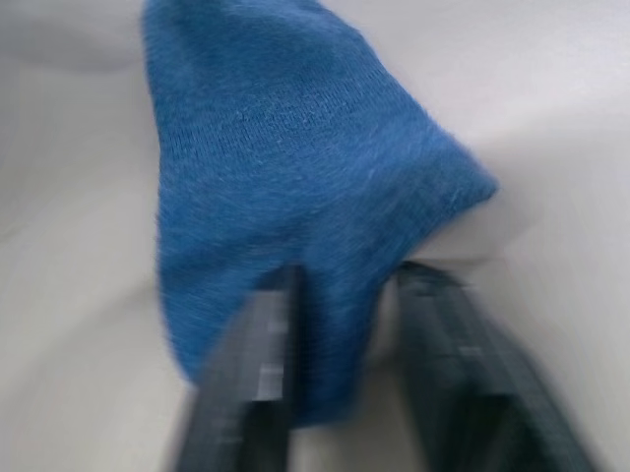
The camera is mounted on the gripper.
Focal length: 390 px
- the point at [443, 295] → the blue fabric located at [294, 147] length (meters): 0.060
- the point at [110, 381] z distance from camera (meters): 0.095
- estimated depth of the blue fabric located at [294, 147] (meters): 0.112
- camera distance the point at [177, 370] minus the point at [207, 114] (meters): -0.026
